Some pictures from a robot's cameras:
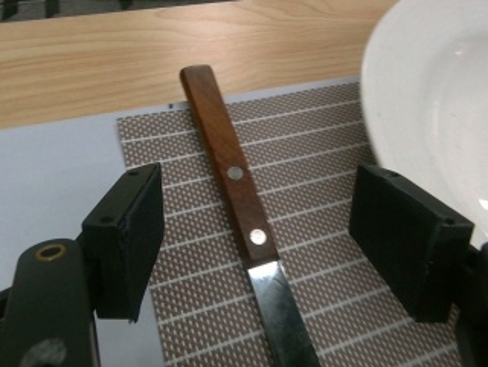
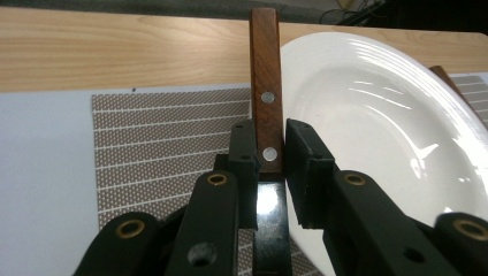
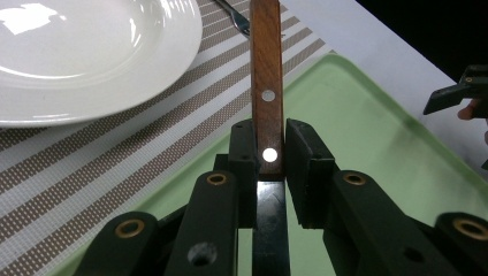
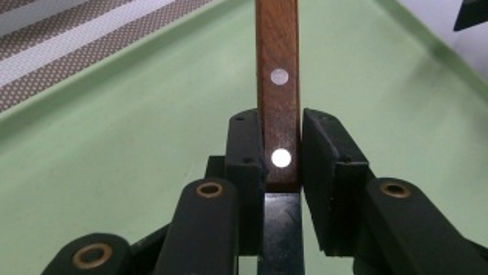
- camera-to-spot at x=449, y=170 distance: 22.9 cm
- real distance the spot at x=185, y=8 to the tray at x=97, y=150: 10.8 cm
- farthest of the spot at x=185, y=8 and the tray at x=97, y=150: The spot at x=185, y=8
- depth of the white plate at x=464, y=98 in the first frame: 17.5 cm
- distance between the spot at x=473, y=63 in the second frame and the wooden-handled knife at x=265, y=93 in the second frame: 46.3 cm
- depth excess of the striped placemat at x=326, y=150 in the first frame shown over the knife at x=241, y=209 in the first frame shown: 3.2 cm
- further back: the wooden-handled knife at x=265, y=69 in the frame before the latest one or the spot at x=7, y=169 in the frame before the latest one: The spot at x=7, y=169 in the frame before the latest one
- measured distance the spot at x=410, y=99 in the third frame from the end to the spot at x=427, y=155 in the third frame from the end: 5.1 cm
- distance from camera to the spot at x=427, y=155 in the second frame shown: 21.3 cm
